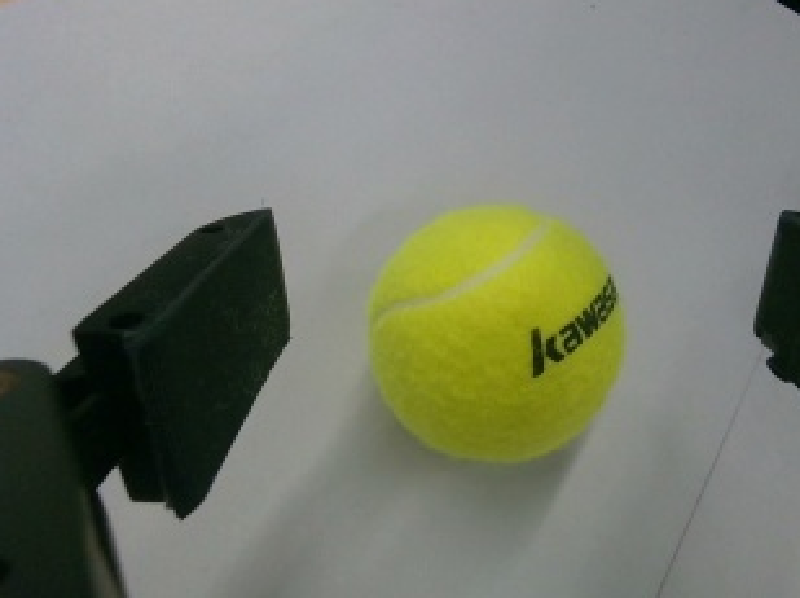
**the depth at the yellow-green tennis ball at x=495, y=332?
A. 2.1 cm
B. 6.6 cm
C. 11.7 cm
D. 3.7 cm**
C

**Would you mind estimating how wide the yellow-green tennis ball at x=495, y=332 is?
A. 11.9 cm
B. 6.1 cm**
B

